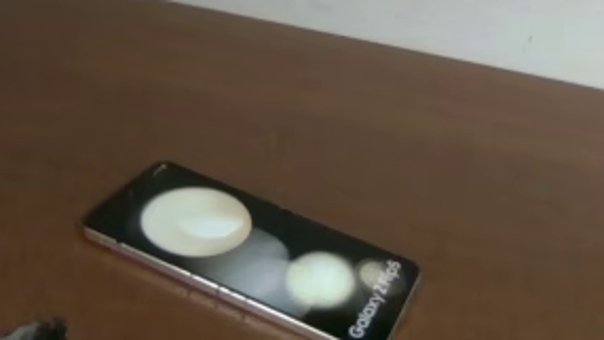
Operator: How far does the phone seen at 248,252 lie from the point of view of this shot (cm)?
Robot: 35.0 cm.
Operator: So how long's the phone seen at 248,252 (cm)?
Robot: 16.6 cm.
